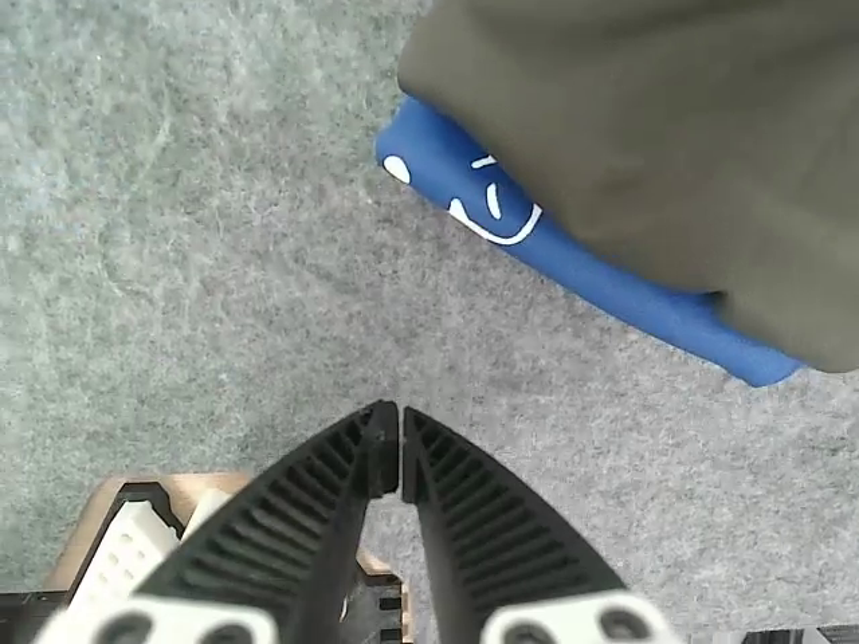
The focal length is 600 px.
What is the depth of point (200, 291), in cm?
22.7
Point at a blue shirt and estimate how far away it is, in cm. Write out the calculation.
Position in the image: (591, 274)
Opposite edges: (388, 126), (772, 383)
Apparent size = sqrt((772 - 388)^2 + (383 - 126)^2) = 462 px
Real size: about 14.3 cm
Depth = focal length * real size / apparent size = 600 * 14.3 / 462 = 18.6 cm
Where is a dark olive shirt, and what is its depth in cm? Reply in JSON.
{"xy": [644, 134], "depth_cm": 15.3}
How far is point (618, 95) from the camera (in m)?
0.153
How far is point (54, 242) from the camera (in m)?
0.217
